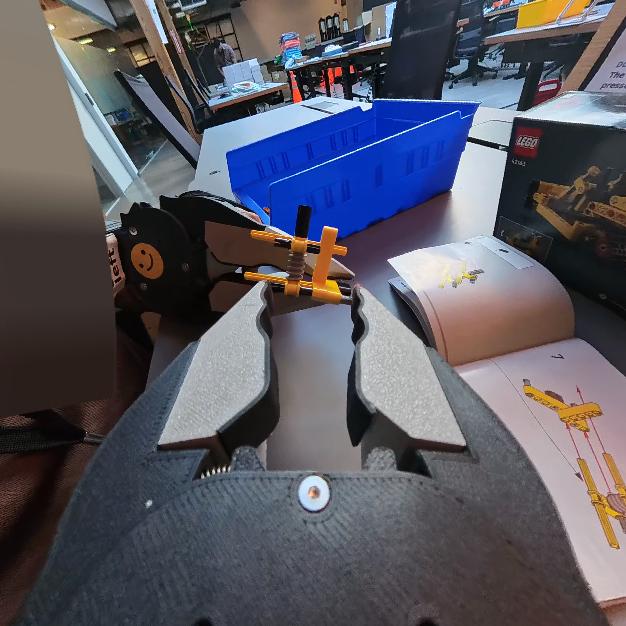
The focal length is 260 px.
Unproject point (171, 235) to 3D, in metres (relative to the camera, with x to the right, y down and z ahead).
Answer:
(-0.094, -0.051, 0.175)

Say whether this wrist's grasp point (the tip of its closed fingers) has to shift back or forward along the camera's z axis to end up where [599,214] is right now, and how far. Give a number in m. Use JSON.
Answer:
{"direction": "forward", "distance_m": 0.028}

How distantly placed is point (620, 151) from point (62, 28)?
7.172 metres

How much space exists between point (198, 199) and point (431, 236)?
26.9 centimetres

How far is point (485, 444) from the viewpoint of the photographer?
0.062 metres

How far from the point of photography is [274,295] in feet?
0.578

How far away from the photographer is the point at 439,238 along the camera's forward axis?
0.316m

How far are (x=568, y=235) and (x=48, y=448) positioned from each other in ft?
1.412

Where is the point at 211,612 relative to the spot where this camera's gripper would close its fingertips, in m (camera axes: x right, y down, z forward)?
(-0.014, 0.056, -0.116)

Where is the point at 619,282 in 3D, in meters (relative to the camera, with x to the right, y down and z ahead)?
(0.220, -0.022, 0.188)

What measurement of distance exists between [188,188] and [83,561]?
2.633ft

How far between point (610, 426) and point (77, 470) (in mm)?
363

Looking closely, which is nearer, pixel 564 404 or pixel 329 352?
pixel 564 404

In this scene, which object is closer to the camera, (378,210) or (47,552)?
(47,552)

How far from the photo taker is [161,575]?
0.132 ft

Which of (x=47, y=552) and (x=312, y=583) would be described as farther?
(x=47, y=552)

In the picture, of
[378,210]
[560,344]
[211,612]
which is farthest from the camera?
[378,210]

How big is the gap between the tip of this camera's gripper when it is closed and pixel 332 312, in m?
0.116

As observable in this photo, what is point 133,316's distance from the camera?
0.310 metres

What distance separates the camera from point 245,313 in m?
0.108

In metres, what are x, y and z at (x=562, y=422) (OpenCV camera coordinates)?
(0.149, 0.065, 0.157)

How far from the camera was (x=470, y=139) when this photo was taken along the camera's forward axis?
1.737ft

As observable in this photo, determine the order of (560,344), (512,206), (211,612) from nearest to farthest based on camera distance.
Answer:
1. (211,612)
2. (560,344)
3. (512,206)

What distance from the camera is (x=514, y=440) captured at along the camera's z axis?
6.3cm

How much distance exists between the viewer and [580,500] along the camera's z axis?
0.436 ft

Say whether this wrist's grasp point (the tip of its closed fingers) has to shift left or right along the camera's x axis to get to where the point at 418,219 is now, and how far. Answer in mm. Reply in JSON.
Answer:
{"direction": "right", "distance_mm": 142}

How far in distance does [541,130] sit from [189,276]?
10.75 inches
